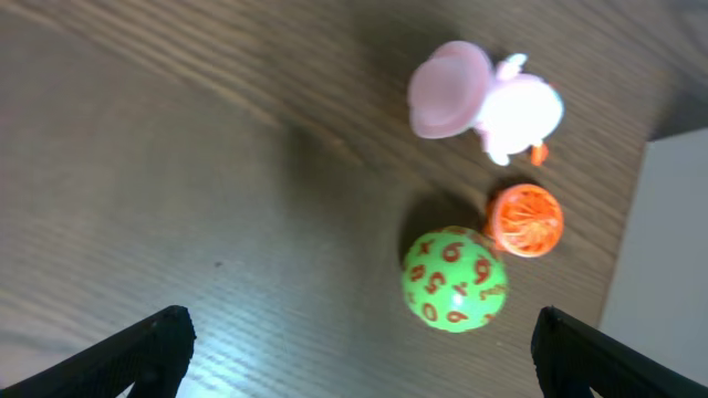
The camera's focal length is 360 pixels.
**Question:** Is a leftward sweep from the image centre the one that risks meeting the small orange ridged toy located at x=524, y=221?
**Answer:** No

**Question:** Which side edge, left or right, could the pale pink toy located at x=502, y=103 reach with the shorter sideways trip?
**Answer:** Right

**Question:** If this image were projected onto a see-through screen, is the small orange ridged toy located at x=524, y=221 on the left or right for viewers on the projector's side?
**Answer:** Right

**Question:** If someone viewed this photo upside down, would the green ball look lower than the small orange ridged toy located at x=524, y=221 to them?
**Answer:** No

